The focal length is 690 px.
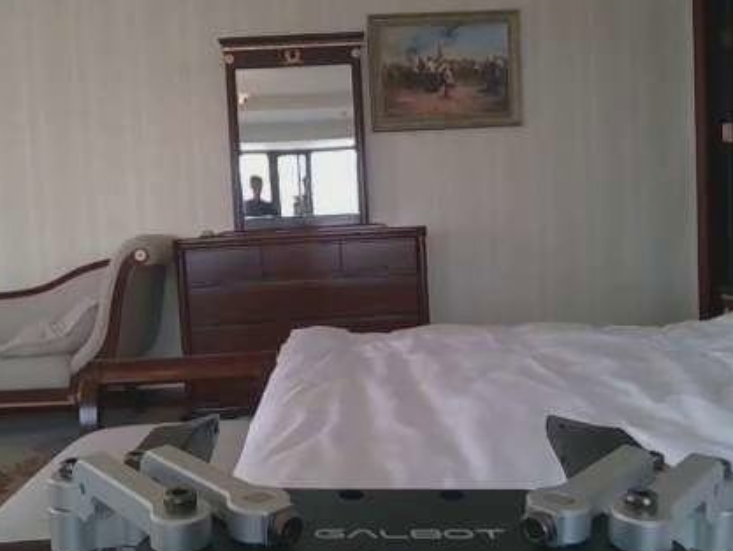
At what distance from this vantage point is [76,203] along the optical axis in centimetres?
355.3

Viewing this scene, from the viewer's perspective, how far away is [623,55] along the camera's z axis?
3.70 m

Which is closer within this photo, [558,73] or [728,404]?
[728,404]

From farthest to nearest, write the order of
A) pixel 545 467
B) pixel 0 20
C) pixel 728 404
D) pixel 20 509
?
1. pixel 0 20
2. pixel 20 509
3. pixel 728 404
4. pixel 545 467

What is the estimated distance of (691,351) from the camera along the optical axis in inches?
55.08

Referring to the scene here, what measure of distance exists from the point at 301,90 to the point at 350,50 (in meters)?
0.33

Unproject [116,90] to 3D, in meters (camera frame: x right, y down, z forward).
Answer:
(-1.293, -0.957, 3.533)

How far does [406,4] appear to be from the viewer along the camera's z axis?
3.61 m

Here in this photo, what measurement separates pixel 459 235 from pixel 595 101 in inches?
40.24

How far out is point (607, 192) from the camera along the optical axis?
147.36 inches

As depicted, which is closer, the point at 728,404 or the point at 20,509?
the point at 728,404

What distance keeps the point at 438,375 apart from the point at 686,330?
2.594ft

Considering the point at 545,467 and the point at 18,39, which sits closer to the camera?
the point at 545,467

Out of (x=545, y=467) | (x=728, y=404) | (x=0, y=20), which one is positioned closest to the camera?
(x=545, y=467)

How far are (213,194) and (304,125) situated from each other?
23.53 inches

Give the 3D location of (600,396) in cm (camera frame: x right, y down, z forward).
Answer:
(34.1, 17.7, 101.3)

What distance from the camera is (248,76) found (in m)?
3.53

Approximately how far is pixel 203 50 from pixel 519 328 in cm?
259.0

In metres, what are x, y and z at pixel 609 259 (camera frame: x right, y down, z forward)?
(1.316, -0.086, 3.766)

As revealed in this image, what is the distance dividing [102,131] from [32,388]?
1405mm

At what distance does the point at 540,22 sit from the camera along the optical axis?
12.027ft

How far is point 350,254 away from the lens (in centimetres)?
318.6

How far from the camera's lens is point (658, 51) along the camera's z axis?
146.18 inches
